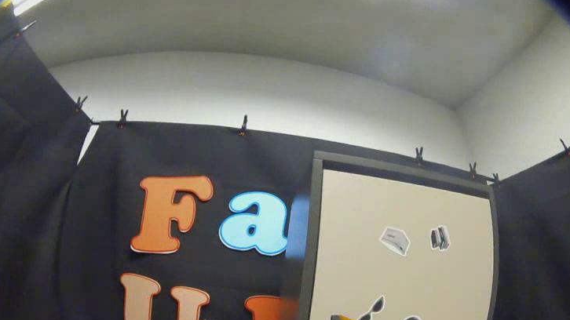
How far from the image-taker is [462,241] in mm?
336

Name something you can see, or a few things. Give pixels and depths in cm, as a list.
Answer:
- cabinet door (399, 290): 28.3 cm

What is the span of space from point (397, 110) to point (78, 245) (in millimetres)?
2098

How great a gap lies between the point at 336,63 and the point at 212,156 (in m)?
1.552

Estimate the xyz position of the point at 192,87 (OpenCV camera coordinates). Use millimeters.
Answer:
(-645, -621, 1663)

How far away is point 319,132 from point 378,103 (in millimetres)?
629

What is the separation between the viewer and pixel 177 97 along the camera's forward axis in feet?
5.225

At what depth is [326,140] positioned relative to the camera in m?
0.983

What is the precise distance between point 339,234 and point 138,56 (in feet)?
7.821

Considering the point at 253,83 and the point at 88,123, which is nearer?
the point at 88,123

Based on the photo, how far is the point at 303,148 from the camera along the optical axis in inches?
37.25

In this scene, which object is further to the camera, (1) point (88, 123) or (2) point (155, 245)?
(1) point (88, 123)

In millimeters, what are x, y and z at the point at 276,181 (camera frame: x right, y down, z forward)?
(-28, 82, 841)

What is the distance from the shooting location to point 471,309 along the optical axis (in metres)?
0.264

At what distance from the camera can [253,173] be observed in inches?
33.60

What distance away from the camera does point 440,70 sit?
162.6 centimetres

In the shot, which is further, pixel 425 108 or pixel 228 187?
pixel 425 108

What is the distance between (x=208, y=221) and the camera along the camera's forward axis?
72.7 cm
